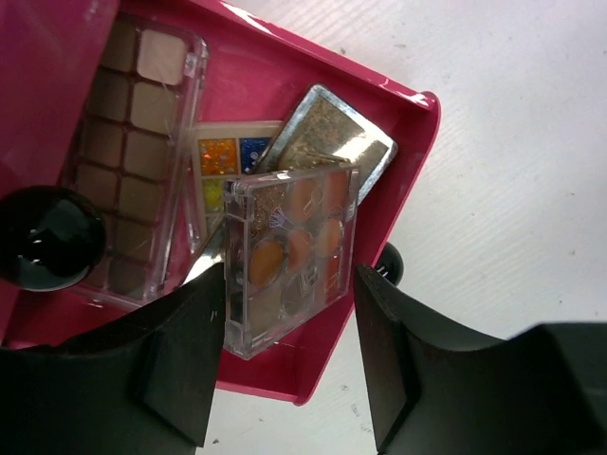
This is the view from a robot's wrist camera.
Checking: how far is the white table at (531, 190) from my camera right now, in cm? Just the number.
21.8

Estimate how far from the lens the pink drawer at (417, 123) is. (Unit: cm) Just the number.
17.3

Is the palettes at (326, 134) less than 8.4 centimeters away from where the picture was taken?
No.

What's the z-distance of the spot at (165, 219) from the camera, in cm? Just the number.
19.0

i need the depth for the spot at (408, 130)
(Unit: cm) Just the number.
17.9

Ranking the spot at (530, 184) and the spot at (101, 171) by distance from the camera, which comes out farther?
spot at (530, 184)

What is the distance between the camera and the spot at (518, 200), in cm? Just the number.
21.9

